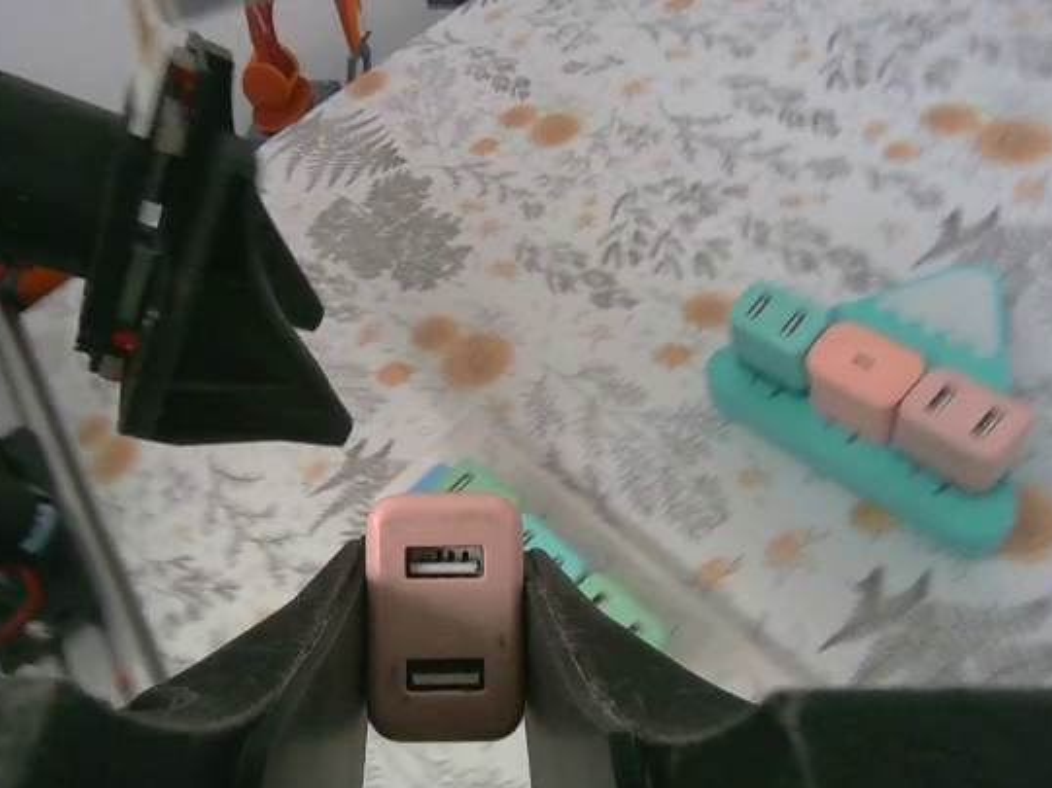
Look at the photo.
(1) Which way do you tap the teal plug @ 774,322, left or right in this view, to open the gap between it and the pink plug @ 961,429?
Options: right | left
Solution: left
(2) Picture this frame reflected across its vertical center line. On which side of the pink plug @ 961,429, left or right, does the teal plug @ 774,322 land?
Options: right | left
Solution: right
